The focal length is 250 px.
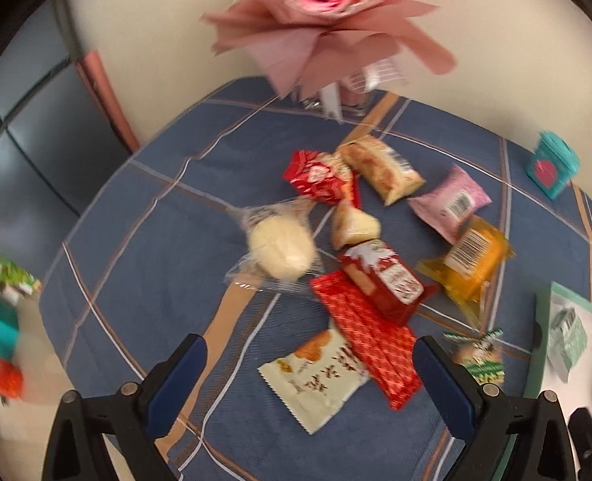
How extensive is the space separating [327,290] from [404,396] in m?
0.103

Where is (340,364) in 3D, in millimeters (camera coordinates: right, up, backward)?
(32, -91, -164)

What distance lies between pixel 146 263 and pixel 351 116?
0.369m

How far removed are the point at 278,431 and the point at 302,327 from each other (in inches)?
3.65

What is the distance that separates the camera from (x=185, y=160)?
14.24 inches

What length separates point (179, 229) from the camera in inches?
11.06

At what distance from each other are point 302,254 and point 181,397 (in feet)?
0.468

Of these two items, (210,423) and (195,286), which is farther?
(195,286)

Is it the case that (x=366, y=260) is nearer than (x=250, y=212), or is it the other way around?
(x=366, y=260)

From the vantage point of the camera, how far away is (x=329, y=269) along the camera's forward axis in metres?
0.226

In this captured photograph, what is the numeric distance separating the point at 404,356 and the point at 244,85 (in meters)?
0.614

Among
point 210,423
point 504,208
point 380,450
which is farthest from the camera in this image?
point 504,208

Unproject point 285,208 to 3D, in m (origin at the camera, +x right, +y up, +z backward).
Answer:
(-0.009, 0.027, -0.213)

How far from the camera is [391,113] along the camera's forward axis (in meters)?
0.360

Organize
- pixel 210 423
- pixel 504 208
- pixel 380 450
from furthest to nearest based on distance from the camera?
pixel 504 208 > pixel 210 423 > pixel 380 450

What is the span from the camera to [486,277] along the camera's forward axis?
161mm

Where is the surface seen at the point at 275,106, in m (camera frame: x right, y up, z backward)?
(-0.040, 0.250, -0.414)

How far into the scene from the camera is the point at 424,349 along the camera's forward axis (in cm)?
8.6

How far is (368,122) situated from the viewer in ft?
1.140

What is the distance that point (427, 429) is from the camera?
0.136 metres

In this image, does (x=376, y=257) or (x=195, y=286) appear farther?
(x=195, y=286)

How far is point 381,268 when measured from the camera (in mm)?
185
